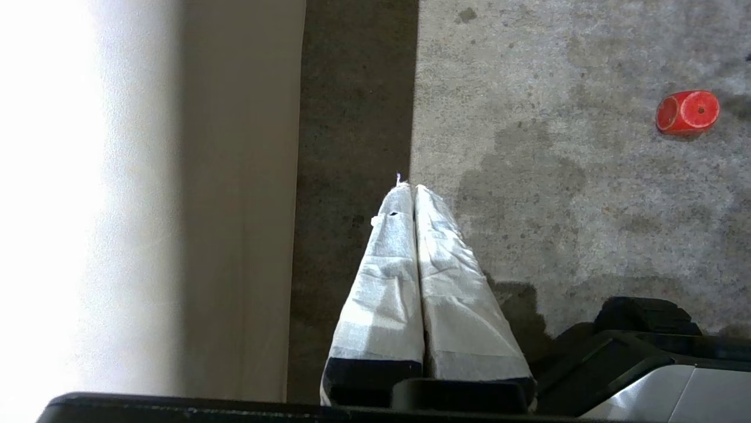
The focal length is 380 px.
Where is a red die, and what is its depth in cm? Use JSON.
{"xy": [687, 111], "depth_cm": 49.0}
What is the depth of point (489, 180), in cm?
55.5
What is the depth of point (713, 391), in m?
0.310
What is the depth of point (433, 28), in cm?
54.3
